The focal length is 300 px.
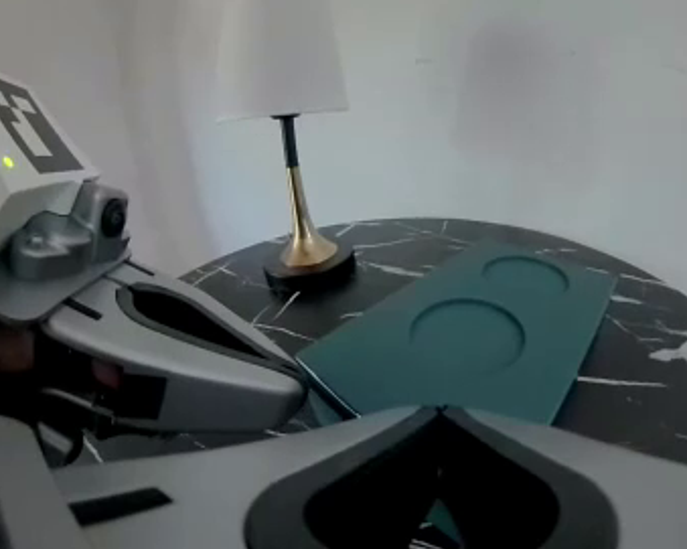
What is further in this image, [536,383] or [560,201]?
[560,201]

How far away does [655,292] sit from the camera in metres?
0.256

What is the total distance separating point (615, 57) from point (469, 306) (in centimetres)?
46.3

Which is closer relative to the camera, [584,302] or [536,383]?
[536,383]

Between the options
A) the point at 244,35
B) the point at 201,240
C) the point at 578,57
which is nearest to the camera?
the point at 244,35

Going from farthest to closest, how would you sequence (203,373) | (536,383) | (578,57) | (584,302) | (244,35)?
(578,57), (244,35), (584,302), (536,383), (203,373)

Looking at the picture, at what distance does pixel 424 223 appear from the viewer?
0.552 metres

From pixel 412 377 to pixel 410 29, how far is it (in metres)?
0.561

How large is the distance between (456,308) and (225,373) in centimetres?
16.5

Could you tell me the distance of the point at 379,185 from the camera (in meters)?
0.618

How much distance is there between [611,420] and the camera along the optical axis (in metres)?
0.161

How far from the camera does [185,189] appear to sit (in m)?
1.064

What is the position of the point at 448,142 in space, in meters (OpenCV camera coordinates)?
(0.178, -0.239, 0.496)

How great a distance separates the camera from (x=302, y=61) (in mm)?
285

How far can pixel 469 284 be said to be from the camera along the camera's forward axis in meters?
0.241

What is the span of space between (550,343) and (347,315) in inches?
8.85

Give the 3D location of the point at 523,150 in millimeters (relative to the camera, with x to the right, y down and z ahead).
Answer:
(291, -212, 424)

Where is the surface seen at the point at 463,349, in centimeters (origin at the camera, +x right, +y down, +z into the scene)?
(7.4, 5.0, 18.4)

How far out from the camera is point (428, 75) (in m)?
0.461

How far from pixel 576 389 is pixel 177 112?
3.920ft

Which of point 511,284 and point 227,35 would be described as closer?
point 511,284

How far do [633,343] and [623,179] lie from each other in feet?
1.022

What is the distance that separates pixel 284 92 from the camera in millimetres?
289
